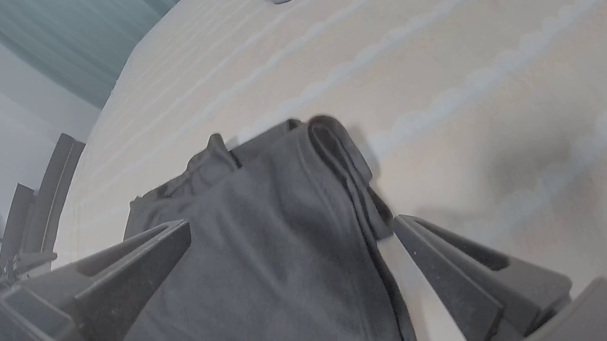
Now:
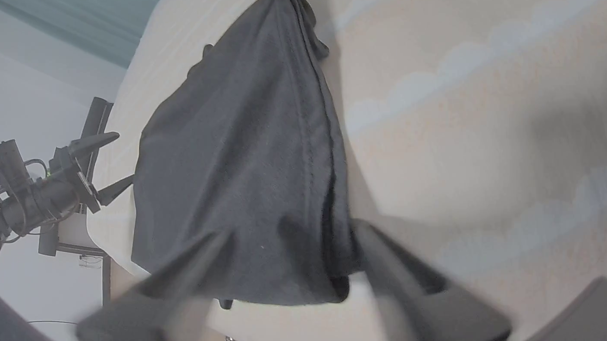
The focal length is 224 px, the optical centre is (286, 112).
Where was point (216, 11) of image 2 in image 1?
[215, 82]
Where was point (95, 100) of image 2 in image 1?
[63, 136]
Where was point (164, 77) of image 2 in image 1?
[150, 144]
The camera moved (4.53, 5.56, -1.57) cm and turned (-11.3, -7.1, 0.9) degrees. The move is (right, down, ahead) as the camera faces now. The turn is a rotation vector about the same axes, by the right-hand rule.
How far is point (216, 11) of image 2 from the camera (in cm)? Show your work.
Same point in image 1: (215, 82)
Lens distortion: too large to triangulate
Depth ≈ 33.0 cm
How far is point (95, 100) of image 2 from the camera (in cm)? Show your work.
Same point in image 1: (63, 136)
Lens distortion: too large to triangulate
Depth ≈ 195.6 cm
